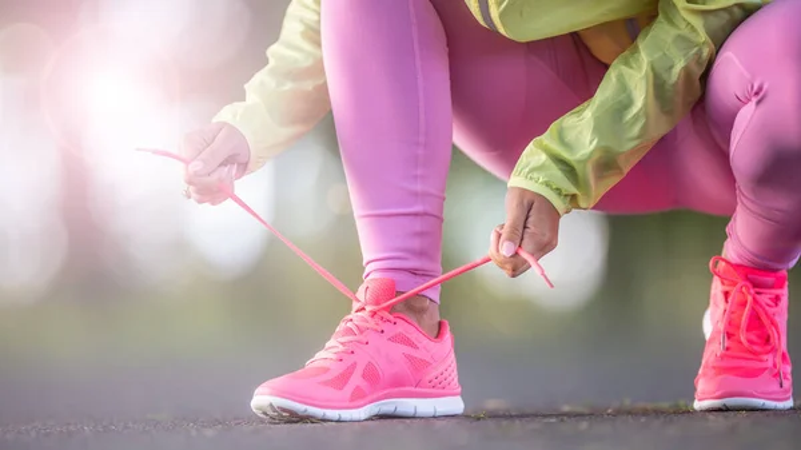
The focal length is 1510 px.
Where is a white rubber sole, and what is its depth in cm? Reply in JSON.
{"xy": [358, 414], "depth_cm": 175.6}
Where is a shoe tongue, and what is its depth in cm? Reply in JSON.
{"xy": [370, 298], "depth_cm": 186.6}
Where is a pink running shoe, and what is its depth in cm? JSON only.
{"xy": [369, 370], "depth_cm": 179.0}
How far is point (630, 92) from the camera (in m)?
1.830
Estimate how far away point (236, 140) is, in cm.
197.3
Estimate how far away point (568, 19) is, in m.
1.879
